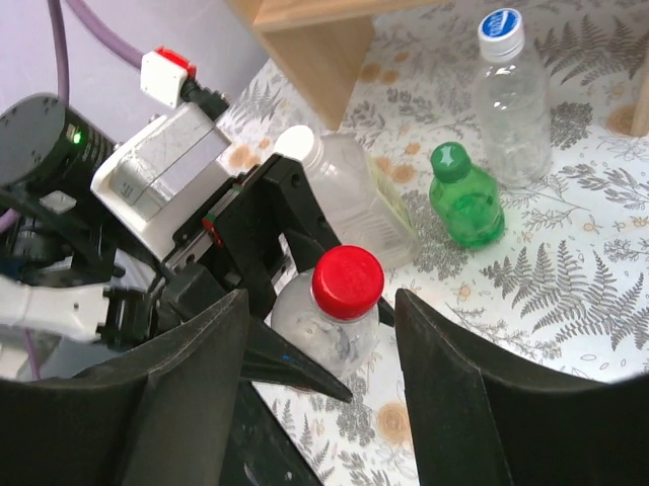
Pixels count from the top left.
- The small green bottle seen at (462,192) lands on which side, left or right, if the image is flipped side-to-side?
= left
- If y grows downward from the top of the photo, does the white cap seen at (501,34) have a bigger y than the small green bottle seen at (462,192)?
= no
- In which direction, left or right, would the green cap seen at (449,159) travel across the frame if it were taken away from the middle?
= right
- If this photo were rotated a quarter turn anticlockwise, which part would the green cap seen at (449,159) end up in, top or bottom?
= top
